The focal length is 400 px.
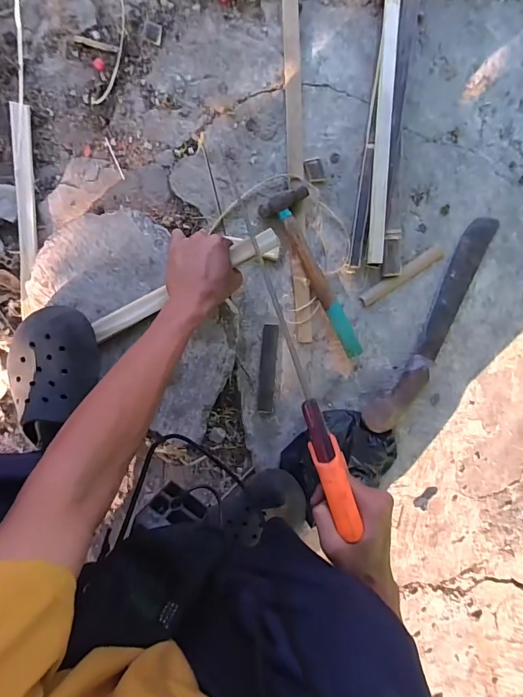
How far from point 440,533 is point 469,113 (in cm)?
73.8

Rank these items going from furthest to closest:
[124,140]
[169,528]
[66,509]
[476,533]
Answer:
[476,533] → [124,140] → [169,528] → [66,509]

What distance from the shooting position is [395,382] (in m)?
0.688

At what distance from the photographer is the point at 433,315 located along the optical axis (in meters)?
0.678

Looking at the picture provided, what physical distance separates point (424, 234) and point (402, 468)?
410 millimetres

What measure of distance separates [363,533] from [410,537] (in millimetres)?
397

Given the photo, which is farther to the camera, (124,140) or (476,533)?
(476,533)

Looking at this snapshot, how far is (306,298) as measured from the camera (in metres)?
0.651

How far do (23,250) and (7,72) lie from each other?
262 millimetres

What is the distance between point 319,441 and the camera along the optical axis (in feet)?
1.425

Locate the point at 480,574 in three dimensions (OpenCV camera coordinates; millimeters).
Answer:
(420, 433, 766)

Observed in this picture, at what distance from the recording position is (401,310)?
0.676 meters

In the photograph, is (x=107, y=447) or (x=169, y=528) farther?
(x=169, y=528)

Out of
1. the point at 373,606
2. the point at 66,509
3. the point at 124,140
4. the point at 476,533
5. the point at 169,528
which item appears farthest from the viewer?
the point at 476,533

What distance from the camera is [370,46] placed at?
629 millimetres

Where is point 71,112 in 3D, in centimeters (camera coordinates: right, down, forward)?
(-28.7, -35.7, 60.6)

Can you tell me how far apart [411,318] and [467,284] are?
0.107 meters

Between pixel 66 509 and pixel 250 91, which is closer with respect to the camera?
pixel 66 509

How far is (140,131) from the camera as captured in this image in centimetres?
61.4

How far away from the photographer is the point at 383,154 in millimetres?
621

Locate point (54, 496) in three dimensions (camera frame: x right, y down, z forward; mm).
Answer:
(-157, 112, 303)

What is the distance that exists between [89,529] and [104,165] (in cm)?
52.9

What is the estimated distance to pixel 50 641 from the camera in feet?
0.759
